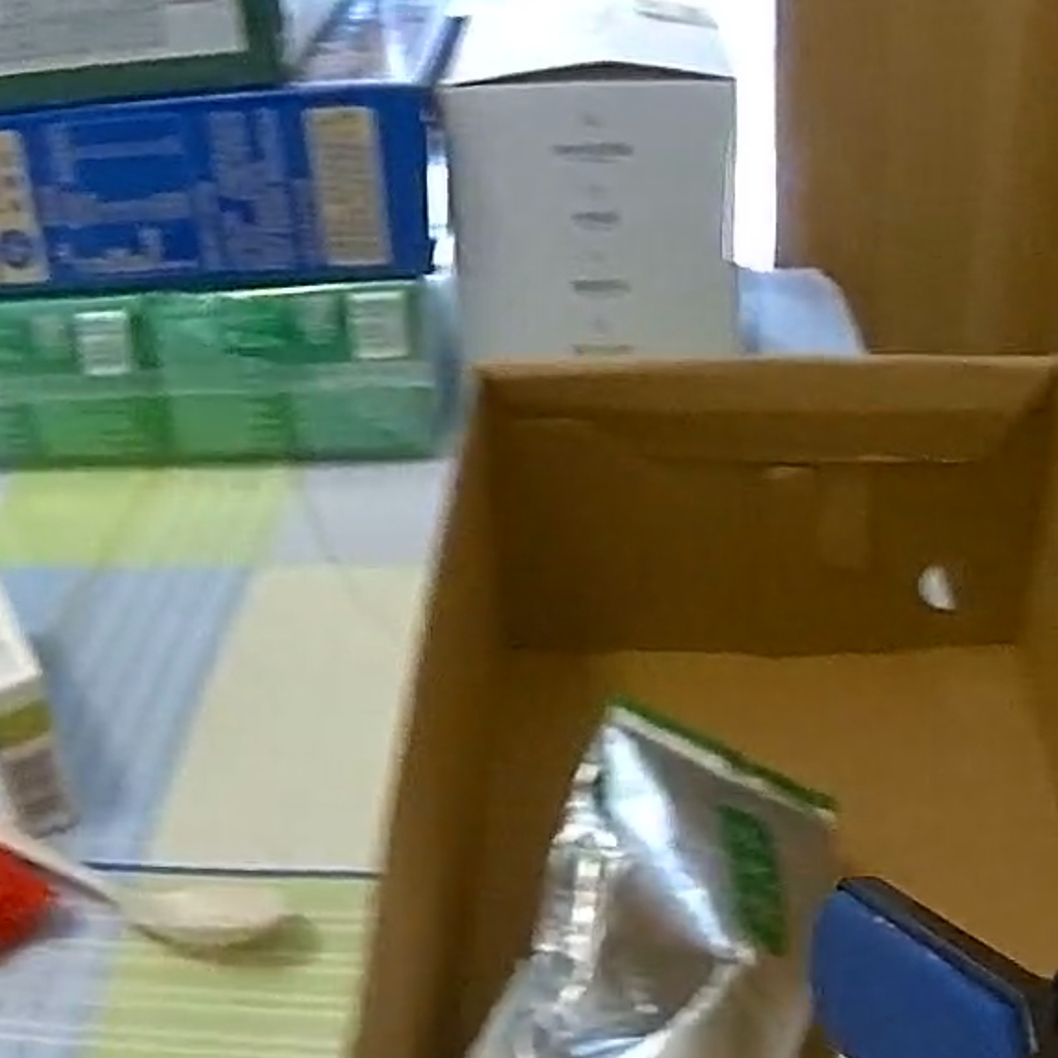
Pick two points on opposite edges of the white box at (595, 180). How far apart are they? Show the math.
Real size ~ 12.1 cm
Endpoints: (452, 185), (730, 177)
Size in the image = sqrt((730 - 452)**2 + (185 - 177)**2) = 278 px
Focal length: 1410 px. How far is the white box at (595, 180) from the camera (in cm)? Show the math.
Depth = focal length * real size / size in the image = 1410 * 12.1 / 278 = 61.4 cm
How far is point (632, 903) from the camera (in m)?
0.360
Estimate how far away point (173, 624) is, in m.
0.582
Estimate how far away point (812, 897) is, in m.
0.376
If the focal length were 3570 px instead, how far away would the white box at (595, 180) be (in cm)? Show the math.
Depth = focal length * real size / size in the image = 3570 * 12.1 / 278 = 155.4 cm
